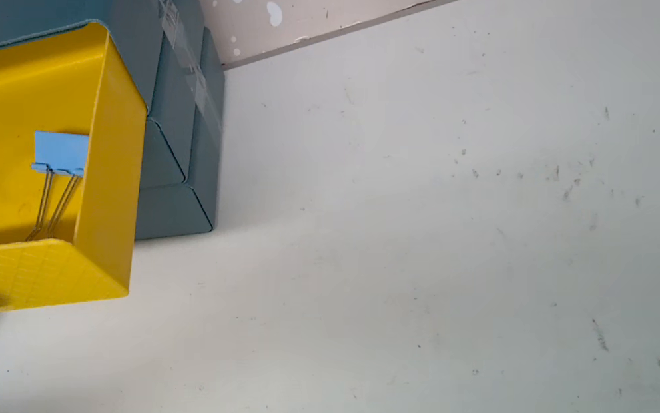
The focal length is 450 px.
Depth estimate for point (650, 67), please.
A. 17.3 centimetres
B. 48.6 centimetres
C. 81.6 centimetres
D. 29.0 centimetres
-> B.
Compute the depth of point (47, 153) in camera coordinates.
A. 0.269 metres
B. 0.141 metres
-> A.
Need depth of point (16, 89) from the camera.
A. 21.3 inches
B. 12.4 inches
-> B.
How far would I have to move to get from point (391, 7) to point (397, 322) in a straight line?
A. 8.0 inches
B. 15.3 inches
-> B.
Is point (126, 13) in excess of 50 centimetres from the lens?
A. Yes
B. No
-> B.
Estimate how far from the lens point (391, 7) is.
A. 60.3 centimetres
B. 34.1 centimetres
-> A.
